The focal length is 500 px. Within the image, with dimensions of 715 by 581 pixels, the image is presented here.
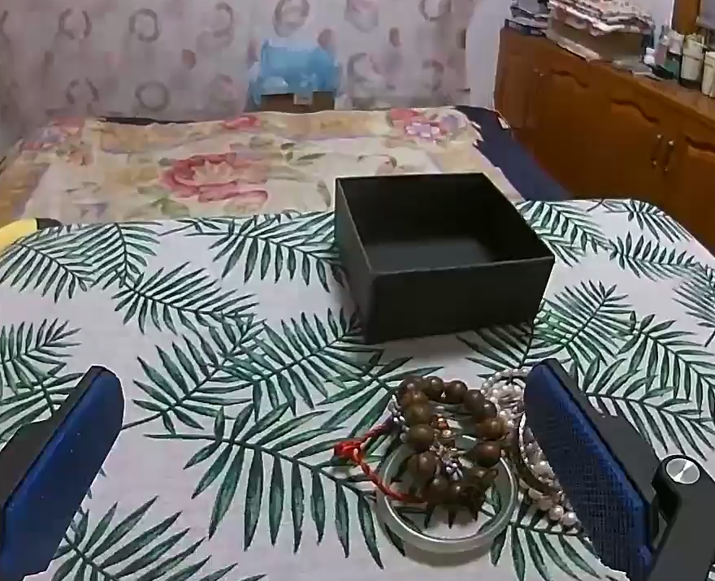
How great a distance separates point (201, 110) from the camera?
2031 mm

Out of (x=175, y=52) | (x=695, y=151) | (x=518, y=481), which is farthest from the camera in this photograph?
(x=175, y=52)

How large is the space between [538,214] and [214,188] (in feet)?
2.67

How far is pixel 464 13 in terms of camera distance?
1984mm

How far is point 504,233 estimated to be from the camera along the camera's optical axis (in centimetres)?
37.7

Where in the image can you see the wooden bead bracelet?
(448,439)

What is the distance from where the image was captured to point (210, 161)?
1211 mm

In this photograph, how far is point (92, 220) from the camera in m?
0.94

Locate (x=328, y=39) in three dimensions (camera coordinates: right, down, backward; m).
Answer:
(-0.116, -1.087, -1.978)

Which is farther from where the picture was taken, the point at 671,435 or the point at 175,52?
the point at 175,52

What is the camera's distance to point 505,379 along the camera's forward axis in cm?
30.6

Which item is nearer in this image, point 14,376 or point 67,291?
point 14,376

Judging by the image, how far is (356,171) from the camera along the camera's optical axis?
120.4 cm

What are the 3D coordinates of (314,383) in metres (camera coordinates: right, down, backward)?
(-0.025, 0.056, -0.298)

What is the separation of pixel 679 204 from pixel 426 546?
1473 millimetres

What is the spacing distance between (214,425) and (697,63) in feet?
6.35

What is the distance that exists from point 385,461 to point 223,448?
8.6 centimetres

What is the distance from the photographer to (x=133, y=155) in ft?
3.99
